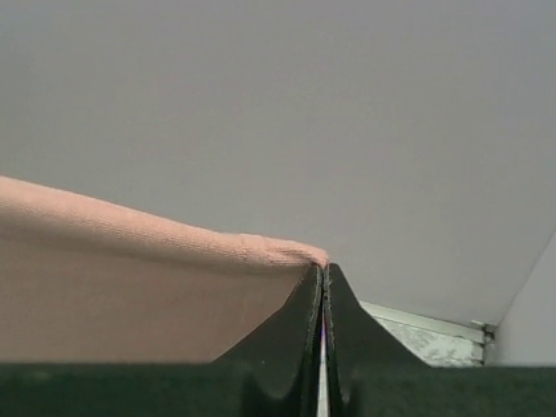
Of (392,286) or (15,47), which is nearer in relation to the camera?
(15,47)

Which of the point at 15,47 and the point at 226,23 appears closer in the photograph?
the point at 226,23

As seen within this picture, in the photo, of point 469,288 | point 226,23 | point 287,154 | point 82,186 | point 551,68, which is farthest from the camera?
point 82,186

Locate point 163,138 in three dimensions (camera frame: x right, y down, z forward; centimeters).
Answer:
(-15.2, -9.4, 72.0)

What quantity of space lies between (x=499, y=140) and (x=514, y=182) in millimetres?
63

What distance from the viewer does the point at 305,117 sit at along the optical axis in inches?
24.52

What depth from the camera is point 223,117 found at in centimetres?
66.3

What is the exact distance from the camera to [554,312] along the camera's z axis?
22.30 inches

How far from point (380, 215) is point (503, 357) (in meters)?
0.27

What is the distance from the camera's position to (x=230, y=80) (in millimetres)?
621

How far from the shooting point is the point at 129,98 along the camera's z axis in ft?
2.26

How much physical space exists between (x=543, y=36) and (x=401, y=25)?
136 millimetres

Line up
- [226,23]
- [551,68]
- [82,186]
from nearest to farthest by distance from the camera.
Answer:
[551,68]
[226,23]
[82,186]

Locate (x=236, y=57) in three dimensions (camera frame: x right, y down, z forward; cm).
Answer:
(-4.6, -17.1, 59.9)

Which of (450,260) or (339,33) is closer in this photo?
(339,33)

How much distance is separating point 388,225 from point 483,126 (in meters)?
0.20

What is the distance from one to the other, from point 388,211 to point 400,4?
27.5cm

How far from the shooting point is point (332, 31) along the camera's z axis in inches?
21.23

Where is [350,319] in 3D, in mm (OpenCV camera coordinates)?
(14, 21, 100)

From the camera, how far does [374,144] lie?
2.021 ft

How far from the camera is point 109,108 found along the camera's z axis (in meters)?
0.71

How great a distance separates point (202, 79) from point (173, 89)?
0.05 meters

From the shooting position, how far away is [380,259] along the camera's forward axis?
749 millimetres
